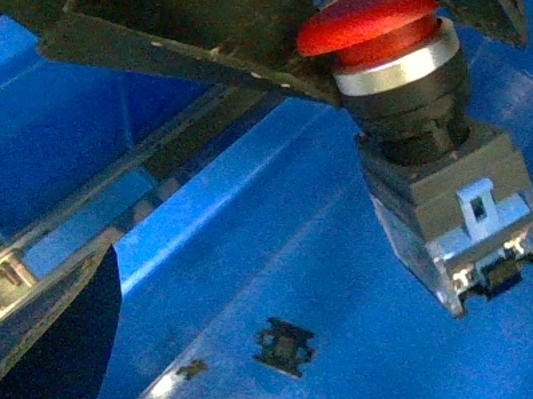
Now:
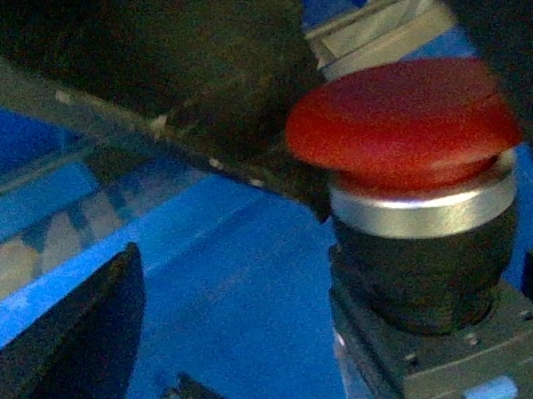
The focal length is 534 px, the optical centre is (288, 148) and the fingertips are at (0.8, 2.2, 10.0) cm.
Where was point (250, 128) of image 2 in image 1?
[273, 51]
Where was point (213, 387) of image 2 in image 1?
[299, 325]
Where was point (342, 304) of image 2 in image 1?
[369, 168]
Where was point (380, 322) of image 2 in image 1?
[393, 165]
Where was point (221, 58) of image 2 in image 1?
[244, 7]
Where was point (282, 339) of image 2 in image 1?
[352, 276]
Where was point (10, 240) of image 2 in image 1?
[105, 230]
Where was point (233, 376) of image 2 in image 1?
[314, 314]
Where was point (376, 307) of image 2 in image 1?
[389, 156]
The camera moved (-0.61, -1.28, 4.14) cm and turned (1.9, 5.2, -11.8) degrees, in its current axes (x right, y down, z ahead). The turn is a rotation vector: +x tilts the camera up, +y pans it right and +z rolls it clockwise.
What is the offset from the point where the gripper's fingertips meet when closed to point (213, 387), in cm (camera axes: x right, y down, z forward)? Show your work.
Match in image 1: (299, 325)
Lens distortion: small
Corrected for the turn = (299, 325) rotated by (-1.9, -5.2, 11.8) degrees = (212, 339)
Shift in y = 339 − 387 = -48 px
Pixels from centre = 339 − 148 = 191 px
Depth = (focal length × move down − pixels from centre × move ahead) ÷ shift = (534 × (-1.28) − 191 × 4.14) ÷ (-48) = (-683.52 − 790.74) ÷ (-48) = -1474.26 ÷ (-48) = 30.7 cm
Right of the camera ≈ -4.4 cm
Down from the camera ≈ 14.0 cm
From the fingertips = (right, down, depth) − fingertips = (-4.4, 14.0, 30.7) − (0.8, 2.2, 10.0) = (-5.2, 11.8, 20.7) cm
Between the fingers? no
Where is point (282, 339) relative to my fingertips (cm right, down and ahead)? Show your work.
Match in image 1: (352, 276)
Lens distortion: small
Corrected for the turn = (352, 276) rotated by (-1.9, -5.2, 11.8) degrees = (275, 300)
Shift in y = 300 − 339 = -39 px
Pixels from centre = 300 − 148 = 152 px
Depth = (focal length × move down − pixels from centre × move ahead) ÷ shift = (534 × (-1.28) − 152 × 4.14) ÷ (-39) = (-683.52 − 629.28) ÷ (-39) = -1312.8 ÷ (-39) = 33.7 cm
Right of the camera = (x − centre x) × depth ÷ focal length = (282 − 288) × 33.7 ÷ 534 = -0.4 cm
Down from the camera = (y − centre y) × depth ÷ focal length = (339 − 148) × 33.7 ÷ 534 = 12.1 cm
From the fingertips = (right, down, depth) − fingertips = (-0.4, 12.1, 33.7) − (0.8, 2.2, 10.0) = (-1.2, 9.9, 23.7) cm
Between the fingers? no
